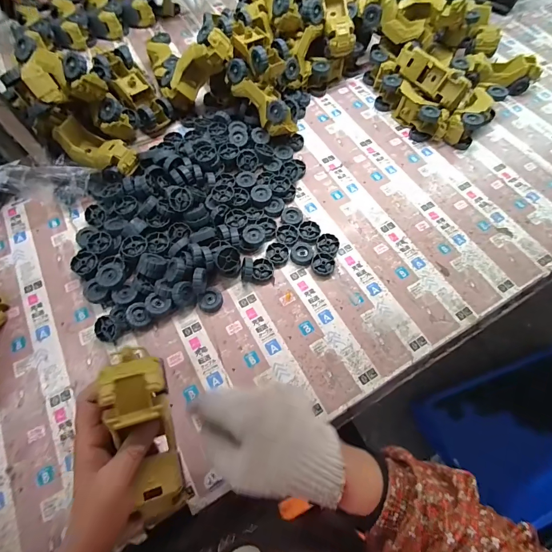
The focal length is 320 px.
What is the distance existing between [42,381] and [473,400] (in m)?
1.23

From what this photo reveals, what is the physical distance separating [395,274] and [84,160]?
585mm

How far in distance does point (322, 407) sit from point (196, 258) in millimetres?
286

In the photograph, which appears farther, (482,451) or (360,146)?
(482,451)

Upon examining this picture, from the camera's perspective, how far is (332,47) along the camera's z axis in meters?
0.66

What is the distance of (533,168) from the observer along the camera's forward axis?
639 millimetres

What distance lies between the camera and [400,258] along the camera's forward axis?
55.0 cm

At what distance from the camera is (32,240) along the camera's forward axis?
0.56m

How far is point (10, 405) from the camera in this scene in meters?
0.45

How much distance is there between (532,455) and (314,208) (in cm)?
110.4

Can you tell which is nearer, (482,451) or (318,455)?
(318,455)

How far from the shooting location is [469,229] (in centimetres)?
57.7

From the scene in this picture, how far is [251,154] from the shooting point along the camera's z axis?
1.977 ft

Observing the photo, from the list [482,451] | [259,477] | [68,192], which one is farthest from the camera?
[482,451]

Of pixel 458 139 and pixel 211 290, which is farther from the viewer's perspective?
pixel 458 139

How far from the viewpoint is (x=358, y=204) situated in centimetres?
59.8

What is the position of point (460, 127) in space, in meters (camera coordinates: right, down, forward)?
(0.361, -0.291, 0.628)

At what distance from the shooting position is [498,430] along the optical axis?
3.604 feet

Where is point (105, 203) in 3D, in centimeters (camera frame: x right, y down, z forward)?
(-30.7, -13.1, 57.8)

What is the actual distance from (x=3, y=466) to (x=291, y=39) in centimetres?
86.3

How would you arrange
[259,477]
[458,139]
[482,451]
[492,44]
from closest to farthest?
[259,477] < [458,139] < [492,44] < [482,451]

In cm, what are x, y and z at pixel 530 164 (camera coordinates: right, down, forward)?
(50.8, -22.2, 64.3)

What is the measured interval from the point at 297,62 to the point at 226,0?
0.44 meters
